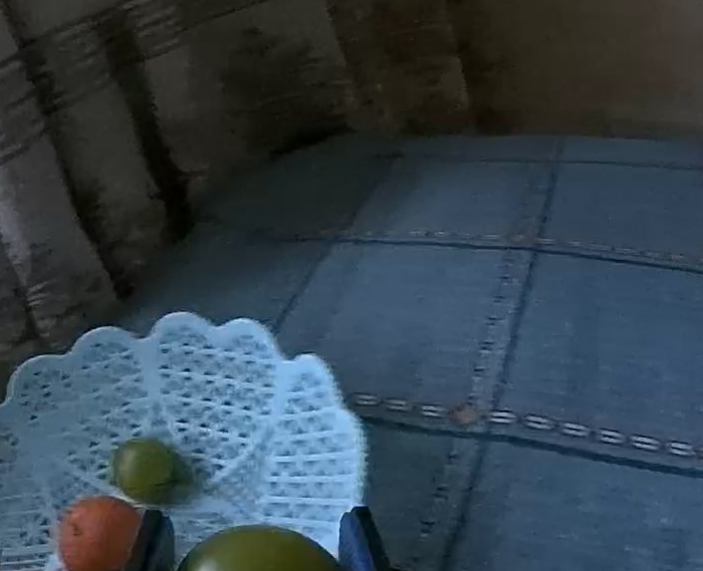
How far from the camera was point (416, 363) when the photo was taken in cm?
29.1

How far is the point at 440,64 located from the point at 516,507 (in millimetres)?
638

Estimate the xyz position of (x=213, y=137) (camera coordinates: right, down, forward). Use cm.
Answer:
(-10.7, -12.1, 47.9)

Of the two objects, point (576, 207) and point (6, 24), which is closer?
point (6, 24)

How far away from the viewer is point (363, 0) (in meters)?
0.65

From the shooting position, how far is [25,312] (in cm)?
31.8

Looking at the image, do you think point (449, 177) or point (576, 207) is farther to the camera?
point (449, 177)

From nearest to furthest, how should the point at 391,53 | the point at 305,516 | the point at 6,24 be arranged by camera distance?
1. the point at 305,516
2. the point at 6,24
3. the point at 391,53

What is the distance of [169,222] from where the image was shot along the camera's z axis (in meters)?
0.44

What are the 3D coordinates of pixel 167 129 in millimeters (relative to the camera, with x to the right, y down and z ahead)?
(-133, -118, 434)

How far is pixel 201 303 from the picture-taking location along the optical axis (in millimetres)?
360

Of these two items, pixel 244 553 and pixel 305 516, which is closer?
pixel 244 553

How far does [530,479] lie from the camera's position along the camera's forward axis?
0.23m

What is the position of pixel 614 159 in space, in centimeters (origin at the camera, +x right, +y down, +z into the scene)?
(19.6, -9.7, 42.3)

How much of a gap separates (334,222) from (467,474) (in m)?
0.22

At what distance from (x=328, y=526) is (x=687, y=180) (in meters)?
0.34

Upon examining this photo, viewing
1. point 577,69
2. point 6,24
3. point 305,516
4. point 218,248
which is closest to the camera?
point 305,516

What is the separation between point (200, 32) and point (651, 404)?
44.8cm

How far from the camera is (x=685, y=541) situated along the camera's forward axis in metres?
0.19

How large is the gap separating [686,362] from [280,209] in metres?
0.29

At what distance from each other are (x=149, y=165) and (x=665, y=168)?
375mm

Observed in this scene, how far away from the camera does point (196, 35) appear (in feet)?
1.62

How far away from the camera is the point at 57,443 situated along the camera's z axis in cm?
26.7
